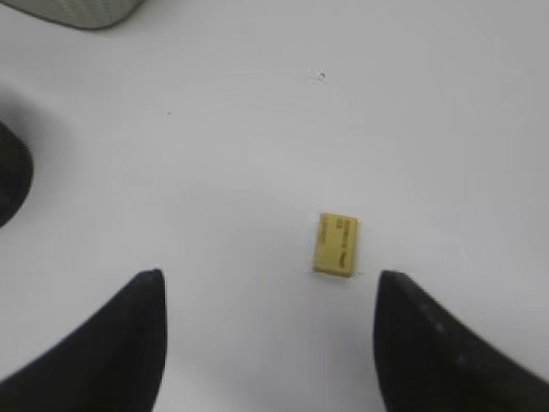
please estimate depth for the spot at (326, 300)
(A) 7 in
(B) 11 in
B
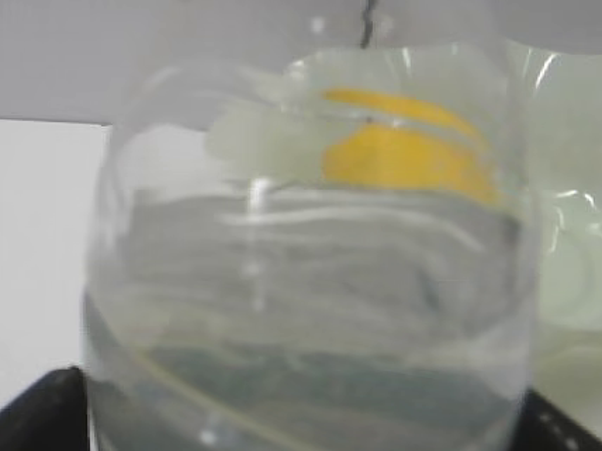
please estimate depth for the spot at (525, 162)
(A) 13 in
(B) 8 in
A
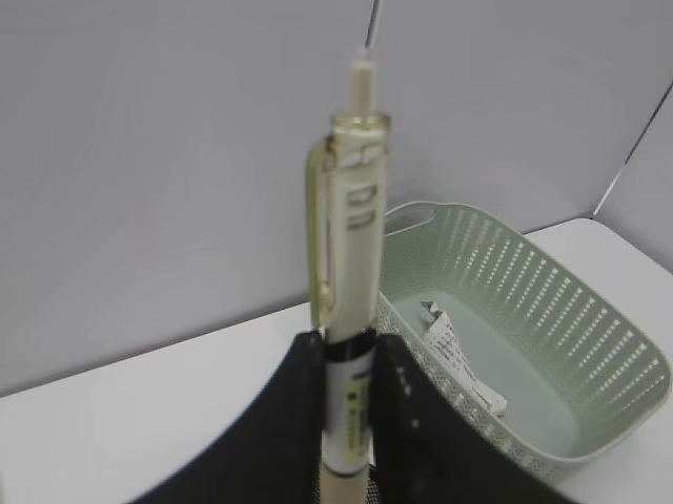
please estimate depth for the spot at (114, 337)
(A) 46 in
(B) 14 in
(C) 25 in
B
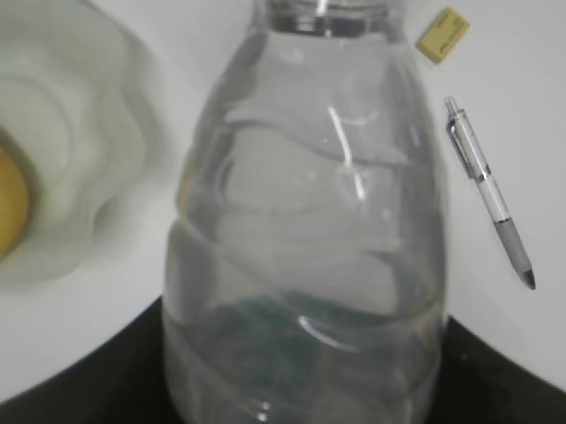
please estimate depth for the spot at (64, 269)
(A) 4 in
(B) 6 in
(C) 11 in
C
